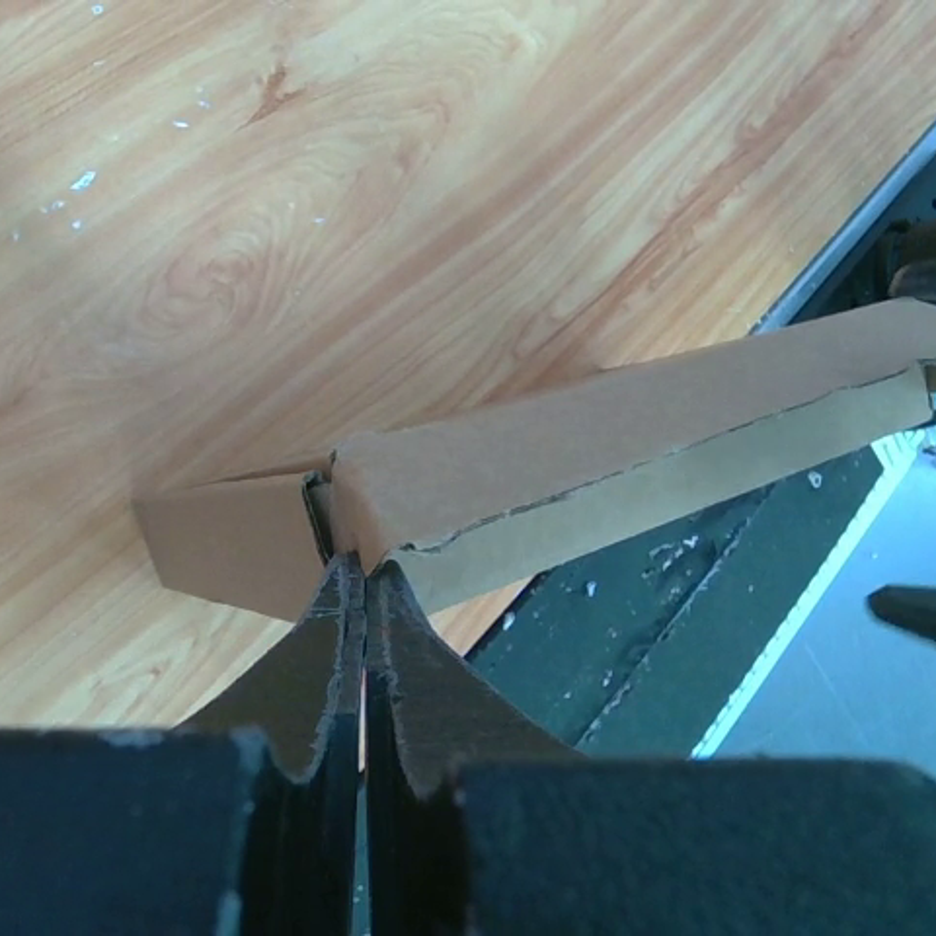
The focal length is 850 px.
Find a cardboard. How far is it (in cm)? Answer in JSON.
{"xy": [480, 496], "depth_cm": 14.4}
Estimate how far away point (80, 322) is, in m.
0.255
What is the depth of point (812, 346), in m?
0.209
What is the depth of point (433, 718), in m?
0.081
